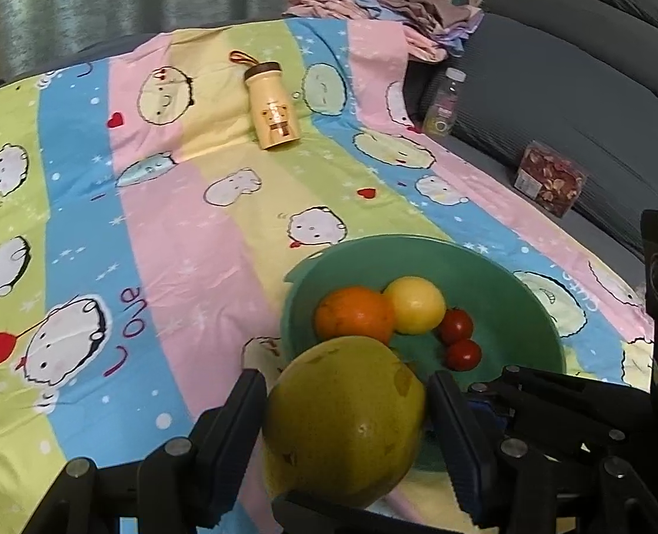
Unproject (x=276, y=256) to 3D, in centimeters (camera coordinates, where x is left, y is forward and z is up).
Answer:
(5.5, 38.0, 1.2)

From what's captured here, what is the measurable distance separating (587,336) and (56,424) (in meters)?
0.539

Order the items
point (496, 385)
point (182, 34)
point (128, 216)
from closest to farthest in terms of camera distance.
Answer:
point (496, 385) < point (128, 216) < point (182, 34)

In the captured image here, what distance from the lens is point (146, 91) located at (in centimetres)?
45.3

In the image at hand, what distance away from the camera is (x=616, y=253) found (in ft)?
1.682

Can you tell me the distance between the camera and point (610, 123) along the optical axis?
1.672 feet

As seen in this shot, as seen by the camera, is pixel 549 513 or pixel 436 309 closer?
pixel 549 513

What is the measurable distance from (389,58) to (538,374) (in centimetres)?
68.3

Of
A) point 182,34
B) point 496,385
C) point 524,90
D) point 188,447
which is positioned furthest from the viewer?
point 524,90

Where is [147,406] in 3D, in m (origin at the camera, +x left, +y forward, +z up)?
(0.144, 0.242, -0.106)

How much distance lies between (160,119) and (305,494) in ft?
1.801

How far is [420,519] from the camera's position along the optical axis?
19.6 cm

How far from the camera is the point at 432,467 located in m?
0.165

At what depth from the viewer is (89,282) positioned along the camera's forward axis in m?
0.322

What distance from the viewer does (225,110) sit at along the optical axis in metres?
0.536

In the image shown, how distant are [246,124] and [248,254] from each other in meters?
0.319

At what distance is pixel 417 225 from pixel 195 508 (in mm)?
426

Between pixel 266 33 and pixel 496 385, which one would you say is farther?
pixel 266 33

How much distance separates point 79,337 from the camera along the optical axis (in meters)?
0.267

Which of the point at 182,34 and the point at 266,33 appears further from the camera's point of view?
the point at 266,33

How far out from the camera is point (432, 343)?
0.315 m

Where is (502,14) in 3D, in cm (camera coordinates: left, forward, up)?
(-43.2, 68.4, 66.5)

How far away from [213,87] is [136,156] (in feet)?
0.537
